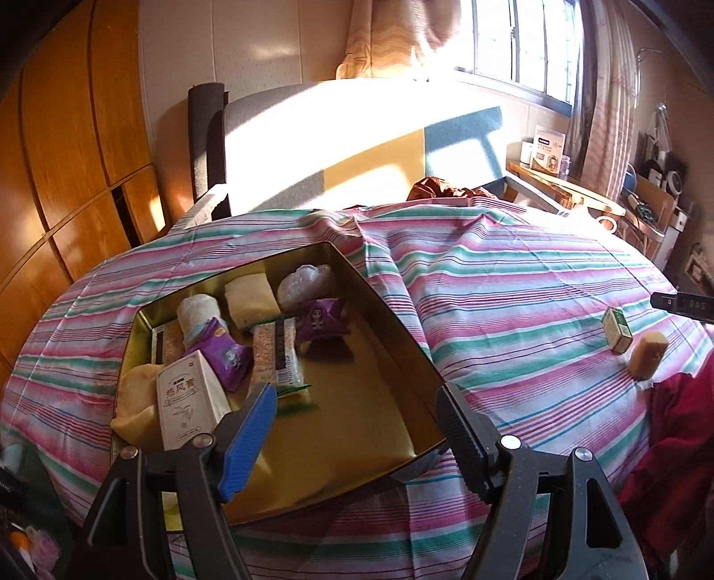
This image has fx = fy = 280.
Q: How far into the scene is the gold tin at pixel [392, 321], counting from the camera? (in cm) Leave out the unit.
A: 24.5
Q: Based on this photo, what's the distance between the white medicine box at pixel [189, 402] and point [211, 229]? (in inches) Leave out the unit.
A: 16.9
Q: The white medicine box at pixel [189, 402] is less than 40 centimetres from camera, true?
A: Yes
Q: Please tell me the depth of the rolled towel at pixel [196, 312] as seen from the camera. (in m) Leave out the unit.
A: 0.275
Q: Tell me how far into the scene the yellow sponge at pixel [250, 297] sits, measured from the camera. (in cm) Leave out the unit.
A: 29.7
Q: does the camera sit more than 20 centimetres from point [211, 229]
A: Yes
